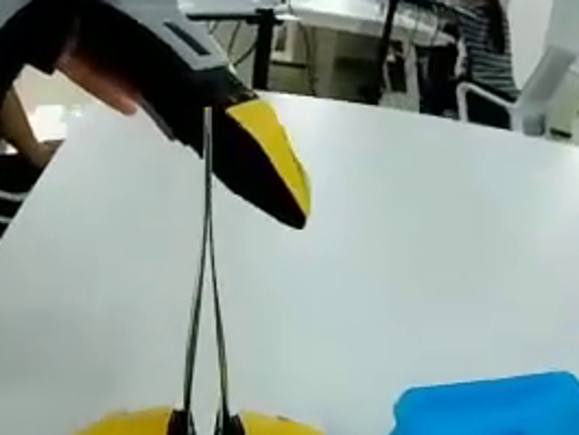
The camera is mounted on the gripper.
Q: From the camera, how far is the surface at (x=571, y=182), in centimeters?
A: 63.9 centimeters
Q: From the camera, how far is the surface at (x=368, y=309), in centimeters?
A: 31.7 centimeters
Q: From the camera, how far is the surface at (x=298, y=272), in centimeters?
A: 33.9 centimeters
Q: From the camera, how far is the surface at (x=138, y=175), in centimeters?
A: 41.3 centimeters
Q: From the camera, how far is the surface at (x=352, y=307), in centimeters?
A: 31.7 centimeters
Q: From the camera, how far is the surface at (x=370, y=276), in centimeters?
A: 35.0 centimeters
